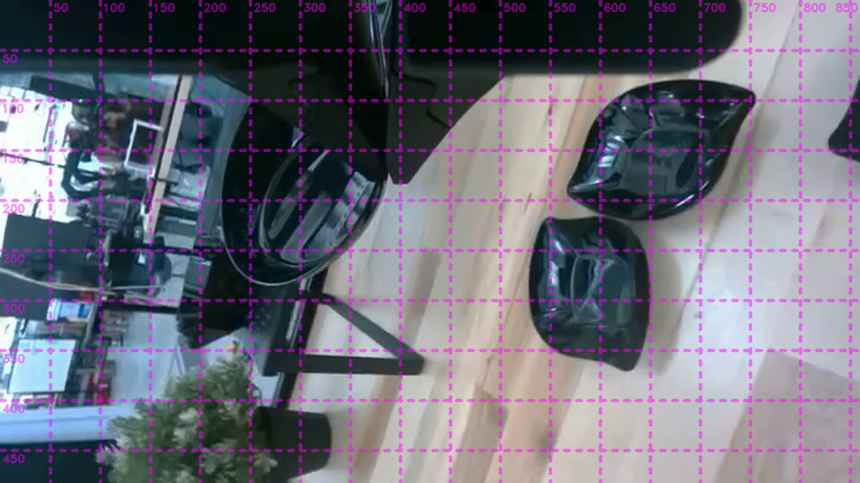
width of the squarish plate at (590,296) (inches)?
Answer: 3.0
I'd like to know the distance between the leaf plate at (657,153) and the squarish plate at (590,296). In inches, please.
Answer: 3.7
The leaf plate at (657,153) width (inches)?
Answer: 3.2
